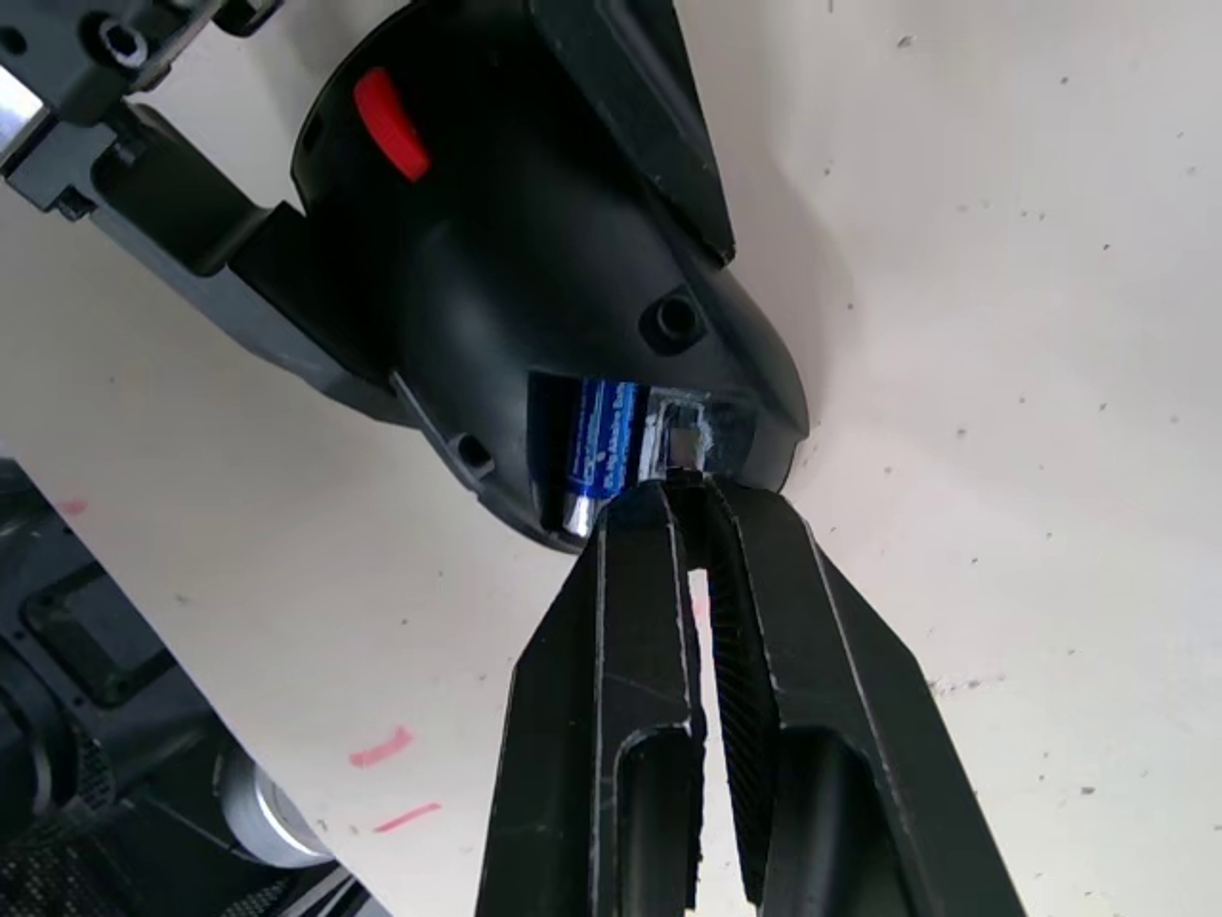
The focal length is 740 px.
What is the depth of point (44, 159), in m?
0.103
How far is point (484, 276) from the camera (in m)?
0.116
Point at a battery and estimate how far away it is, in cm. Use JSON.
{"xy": [600, 447], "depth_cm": 12.4}
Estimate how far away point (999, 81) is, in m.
0.115
